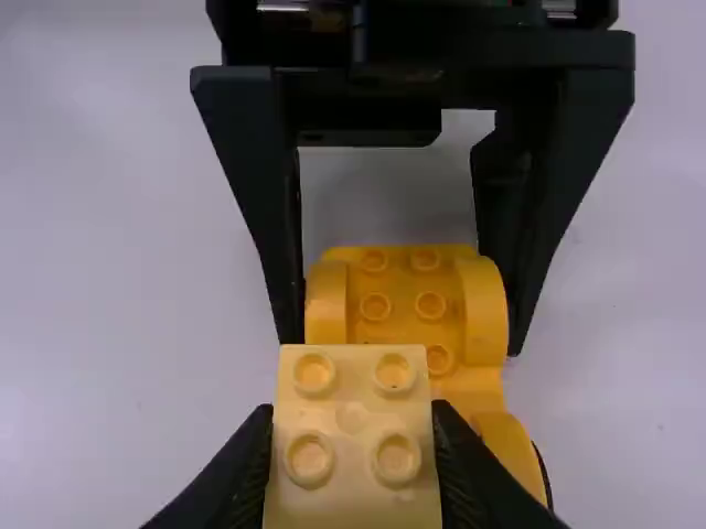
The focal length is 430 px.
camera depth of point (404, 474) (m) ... 0.083
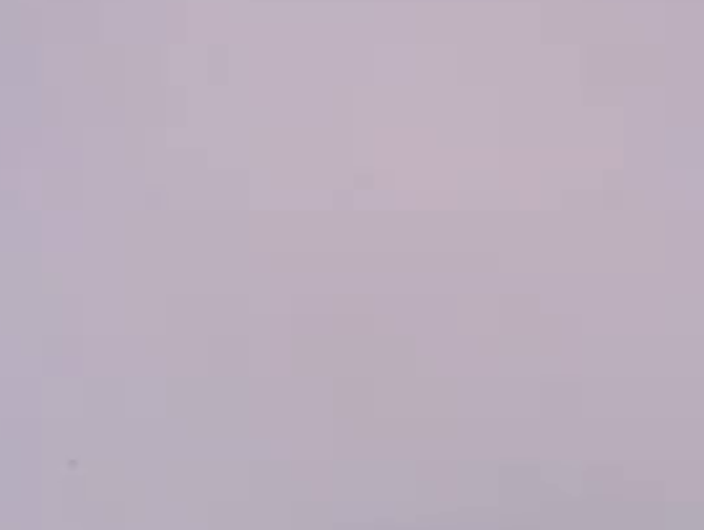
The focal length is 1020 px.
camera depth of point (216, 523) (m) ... 0.272
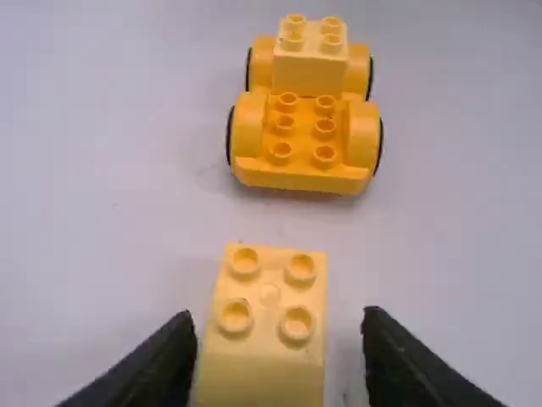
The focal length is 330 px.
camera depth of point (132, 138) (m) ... 0.161
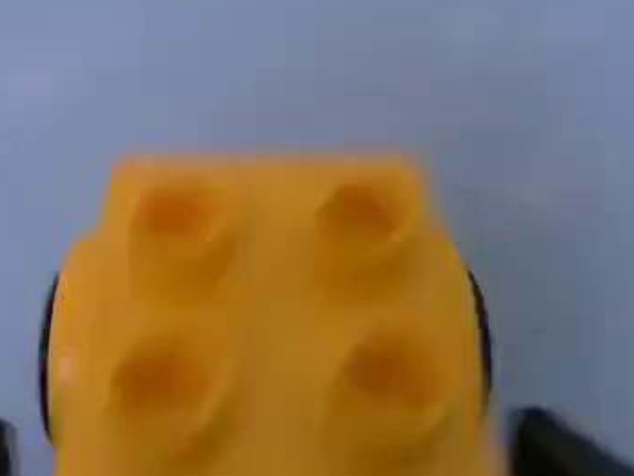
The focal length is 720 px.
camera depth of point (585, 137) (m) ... 0.139
